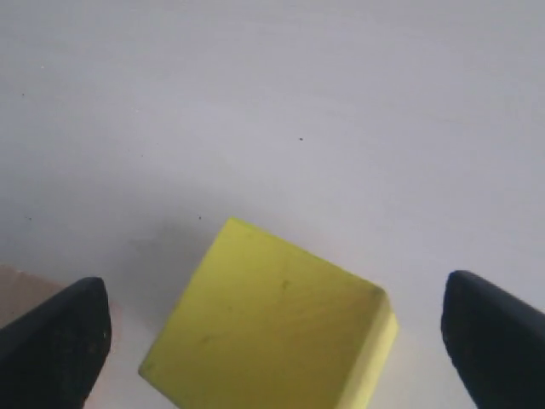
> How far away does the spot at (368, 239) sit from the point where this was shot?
Its depth is about 196 mm.
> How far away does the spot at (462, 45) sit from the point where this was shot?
Its depth is about 227 mm.
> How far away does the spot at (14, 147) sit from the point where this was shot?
Its depth is about 316 mm.
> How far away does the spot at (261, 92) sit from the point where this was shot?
Its depth is about 260 mm.
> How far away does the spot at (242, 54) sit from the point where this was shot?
Its depth is about 280 mm.
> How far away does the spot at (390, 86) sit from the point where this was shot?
Its depth is about 231 mm.
